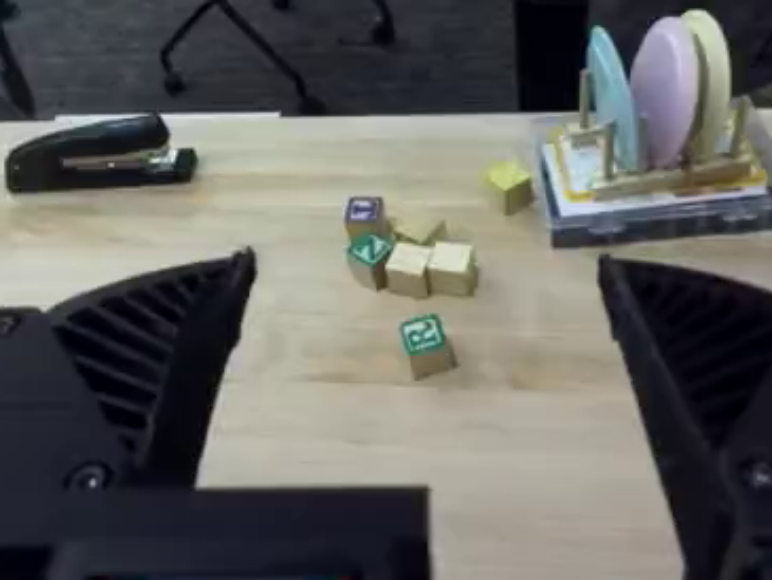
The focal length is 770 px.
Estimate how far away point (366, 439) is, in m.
0.523
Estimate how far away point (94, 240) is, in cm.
69.7
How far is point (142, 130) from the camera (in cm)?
71.4
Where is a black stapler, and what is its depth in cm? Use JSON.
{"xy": [106, 155], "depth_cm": 73.3}
